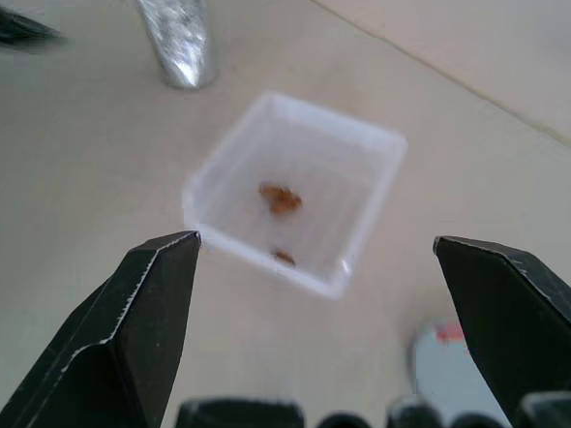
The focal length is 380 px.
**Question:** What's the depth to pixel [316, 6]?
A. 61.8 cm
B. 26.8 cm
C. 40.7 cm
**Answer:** C

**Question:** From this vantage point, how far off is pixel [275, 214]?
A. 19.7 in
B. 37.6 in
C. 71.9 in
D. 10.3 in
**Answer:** D

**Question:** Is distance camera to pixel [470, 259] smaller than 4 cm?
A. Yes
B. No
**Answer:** B

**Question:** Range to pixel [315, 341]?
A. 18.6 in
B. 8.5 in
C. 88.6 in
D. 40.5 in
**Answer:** B

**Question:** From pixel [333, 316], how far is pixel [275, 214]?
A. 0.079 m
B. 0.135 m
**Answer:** A

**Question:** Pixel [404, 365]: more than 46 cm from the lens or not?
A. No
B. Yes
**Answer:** A

